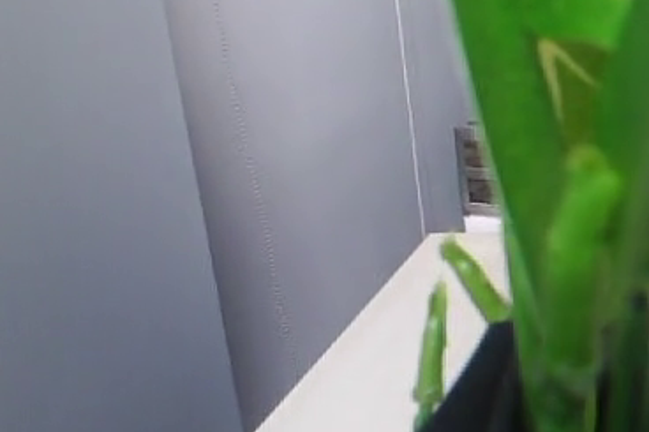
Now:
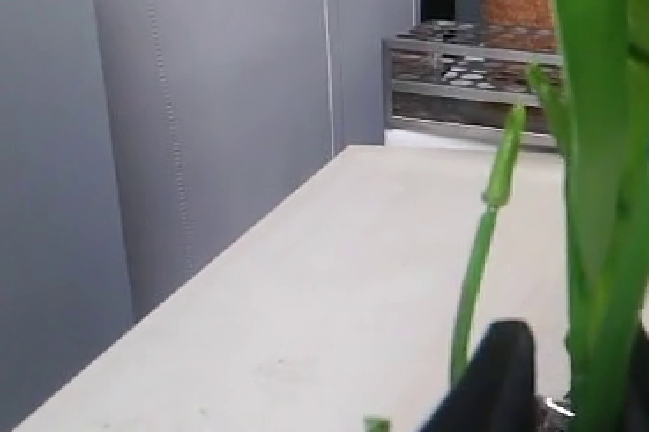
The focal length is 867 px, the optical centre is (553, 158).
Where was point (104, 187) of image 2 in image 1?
[202, 287]
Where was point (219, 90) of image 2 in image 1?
[306, 173]
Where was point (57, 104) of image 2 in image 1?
[153, 214]
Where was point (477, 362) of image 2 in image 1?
on the gripper
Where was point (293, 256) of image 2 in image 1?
[377, 373]
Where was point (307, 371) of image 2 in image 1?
out of view
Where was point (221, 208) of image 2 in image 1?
[315, 288]
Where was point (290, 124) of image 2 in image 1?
[376, 196]
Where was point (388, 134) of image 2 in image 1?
[467, 221]
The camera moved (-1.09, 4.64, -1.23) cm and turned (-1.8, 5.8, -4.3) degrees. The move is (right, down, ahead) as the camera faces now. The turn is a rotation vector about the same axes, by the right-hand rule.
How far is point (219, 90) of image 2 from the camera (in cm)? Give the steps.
Same point in image 1: (306, 173)
Lens distortion: small
Without the rotation = (306, 173) rotated by (1.8, -5.8, 4.3) degrees = (209, 123)
Disparity in y = 123 - 90 = 33 px
Pixels from centre = 123 - 158 = -35 px
Depth = (focal length · move down - pixels from centre · move ahead) / disparity = (867 · 4.64 - (-35) · (-1.23)) / 33 = (4022.88 - 43.05) / 33 = 3979.83 / 33 = 120.6 cm
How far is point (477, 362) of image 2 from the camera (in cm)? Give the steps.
Same point in image 1: it moves with the camera, so can't triangulate
Estimated depth ≈ 10.2 cm
